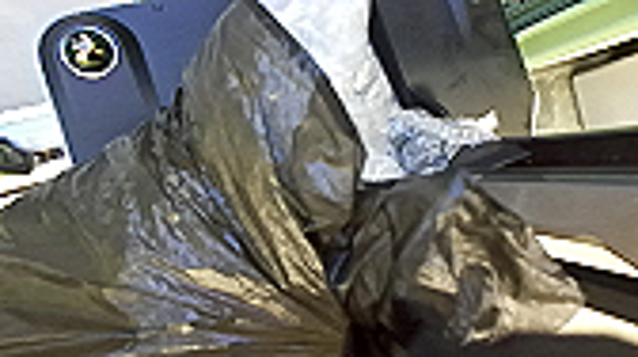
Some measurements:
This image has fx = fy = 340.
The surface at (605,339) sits 7.9 cm from the camera.
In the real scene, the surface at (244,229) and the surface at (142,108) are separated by 32.6 cm, point to point.
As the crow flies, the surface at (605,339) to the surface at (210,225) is 12.2 cm.
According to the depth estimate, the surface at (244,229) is 12.9 cm from the camera.
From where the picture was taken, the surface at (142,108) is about 38.9 cm away.
